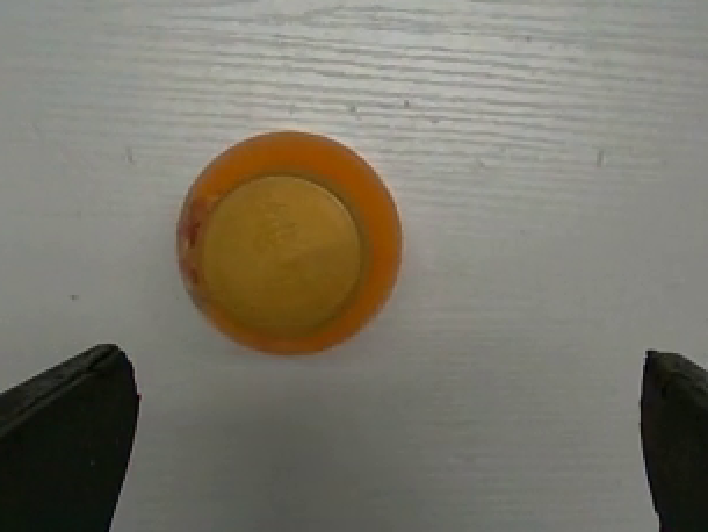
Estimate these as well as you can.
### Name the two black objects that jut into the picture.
The gripper's fingers

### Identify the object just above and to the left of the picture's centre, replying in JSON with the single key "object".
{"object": "round orange item with a yellowish circular centre"}

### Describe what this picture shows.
A round orange object with a flat yellowish disc in its middle sits on a pale wood-grained surface, with two black gripper fingers at the lower corners.

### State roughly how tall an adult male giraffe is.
An adult male giraffe is roughly 5 to 5.5 metres tall.

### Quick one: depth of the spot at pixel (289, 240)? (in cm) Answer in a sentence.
From the lens, the spot at pixel (289, 240) is about 20.4 cm away.

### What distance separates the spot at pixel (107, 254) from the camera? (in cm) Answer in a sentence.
The spot at pixel (107, 254) sits 32.1 cm from the camera.

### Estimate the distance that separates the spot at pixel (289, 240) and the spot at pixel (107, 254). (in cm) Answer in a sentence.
The distance of the spot at pixel (289, 240) from the spot at pixel (107, 254) is about 13.7 cm.

